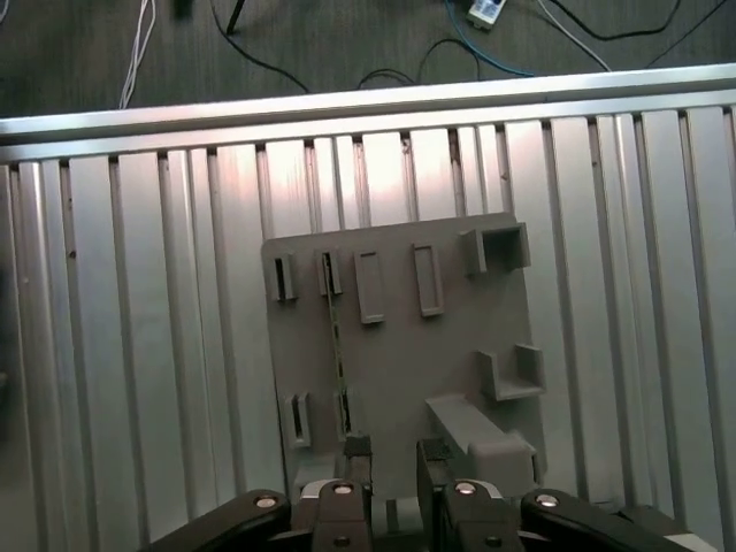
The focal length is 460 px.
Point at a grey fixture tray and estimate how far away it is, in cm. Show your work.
Pixel: (441, 359)
Endpoints: (277, 380), (538, 351)
Apparent span = √((538 − 277)² + (380 − 351)²) = 263 px
Physical span ≈ 20.1 cm
Distance from the camera = focal length × physical span / apparent span = 460 × 20.1 / 263 = 35.2 cm
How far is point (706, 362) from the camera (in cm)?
38.1
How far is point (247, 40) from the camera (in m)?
1.230
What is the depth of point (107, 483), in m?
0.358
